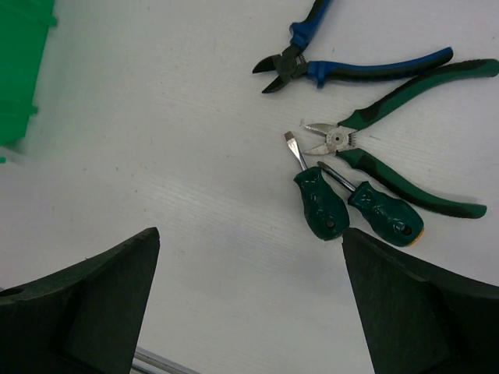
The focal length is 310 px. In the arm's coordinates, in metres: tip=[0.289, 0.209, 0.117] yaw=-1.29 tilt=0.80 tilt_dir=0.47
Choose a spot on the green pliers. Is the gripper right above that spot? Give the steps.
Green pliers: at (340, 135)
Going straight down, the gripper lands at: (278, 206)
Offset right in the image ≈ 0.053 m
Offset up in the image ≈ 0.060 m
Image right, in the arm's axes = (cos(yaw), sin(yaw)) = (cos(-1.29), sin(-1.29)) = (0.277, -0.961)
Image up, in the arm's axes = (-sin(yaw), cos(yaw)) = (0.961, 0.277)
Move = offset right × image right + offset up × image up = 0.053 × (0.277, -0.961) + 0.060 × (0.961, 0.277) = (0.072, -0.034) m
Goal = tip + move = (0.289, 0.209) + (0.072, -0.034) = (0.361, 0.175) m
Distance to move = √(0.072² + (-0.034)²) = 0.080 m
Lined up (within 0.02 m)? 0.080 ≥ 0.02, so no
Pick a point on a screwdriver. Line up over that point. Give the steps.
Screwdriver: at (326, 213)
Going straight down, the gripper lands at: (278, 206)
Offset right in the image ≈ 0.041 m
Offset up in the image ≈ -0.002 m
Image right, in the arm's axes = (cos(yaw), sin(yaw)) = (cos(-1.29), sin(-1.29)) = (0.277, -0.961)
Image up, in the arm's axes = (-sin(yaw), cos(yaw)) = (0.961, 0.277)
Move = offset right × image right + offset up × image up = 0.041 × (0.277, -0.961) + (-0.002) × (0.961, 0.277) = (0.009, -0.040) m
Goal = tip + move = (0.289, 0.209) + (0.009, -0.040) = (0.298, 0.169) m
Distance to move = √(0.009² + (-0.040)²) = 0.041 m
Lined up to begin with (within 0.02 m)? 0.041 ≥ 0.02, so no
